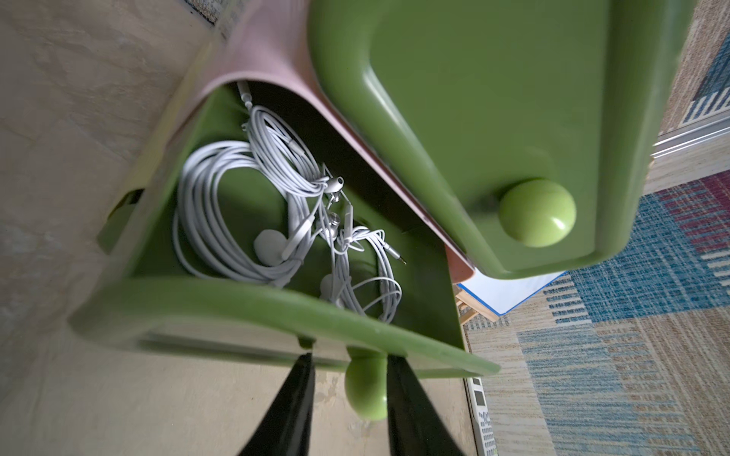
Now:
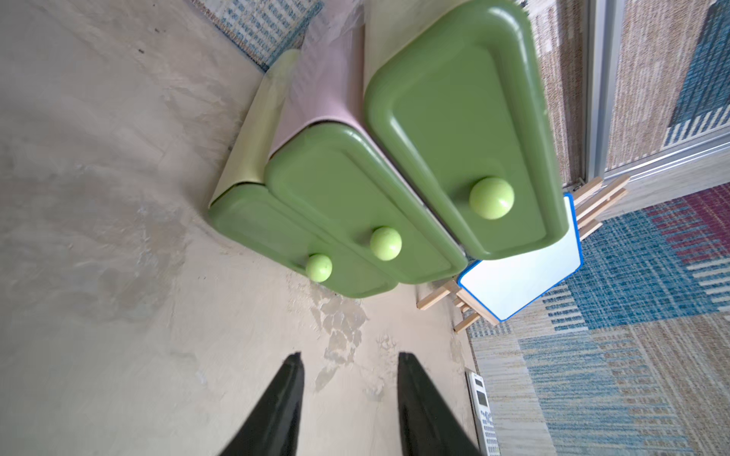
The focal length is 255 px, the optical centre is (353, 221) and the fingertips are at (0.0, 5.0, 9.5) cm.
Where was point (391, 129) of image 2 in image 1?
[368, 94]
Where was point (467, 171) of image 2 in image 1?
[502, 172]
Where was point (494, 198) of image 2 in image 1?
[547, 217]
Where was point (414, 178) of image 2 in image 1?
[405, 176]
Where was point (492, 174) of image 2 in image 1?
[538, 175]
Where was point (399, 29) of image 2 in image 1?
out of view
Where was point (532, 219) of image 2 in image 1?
[583, 233]
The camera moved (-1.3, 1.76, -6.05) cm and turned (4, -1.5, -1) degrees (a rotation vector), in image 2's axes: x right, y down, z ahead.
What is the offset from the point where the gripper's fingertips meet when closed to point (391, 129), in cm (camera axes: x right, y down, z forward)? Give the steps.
Same point in image 1: (368, 94)
Lens distortion: small
Corrected for the turn = (368, 94) rotated by (-4, 1.5, 1) degrees = (376, 116)
Shift in x = 376 − 391 = -15 px
Pixels from centre = 376 − 353 = 23 px
Depth = (focal length × move right − pixels from centre × move ahead) ÷ shift = (255 × (-1.3) − 23 × (-6.05)) ÷ (-15) = (-331.5 − (-139.15)) ÷ (-15) = -192.35 ÷ (-15) = 12.8 cm
Right of the camera ≈ 1.9 cm
Down from the camera ≈ -4.4 cm
From the fingertips = (right, down, depth) − fingertips = (1.9, -4.4, 12.8) − (0.0, 5.0, 9.5) = (1.9, -9.4, 3.3) cm
Is that point where the fingertips would close? no
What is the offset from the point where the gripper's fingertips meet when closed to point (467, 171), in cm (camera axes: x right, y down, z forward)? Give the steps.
Same point in image 1: (502, 172)
Lens distortion: small
Corrected for the turn = (502, 172) rotated by (-4, 1.5, 1) degrees = (510, 192)
Shift in x = 510 − 467 = 43 px
Pixels from centre = 510 − 353 = 157 px
Depth = (focal length × move right − pixels from centre × move ahead) ÷ shift = (255 × (-1.3) − 157 × (-6.05)) ÷ 43 = (-331.5 − (-949.85)) ÷ 43 = 618.35 ÷ 43 = 14.4 cm
Right of the camera ≈ 6.5 cm
Down from the camera ≈ -2.6 cm
From the fingertips = (right, down, depth) − fingertips = (6.5, -2.6, 14.4) − (0.0, 5.0, 9.5) = (6.5, -7.6, 4.9) cm
Is that point where the fingertips would close? no
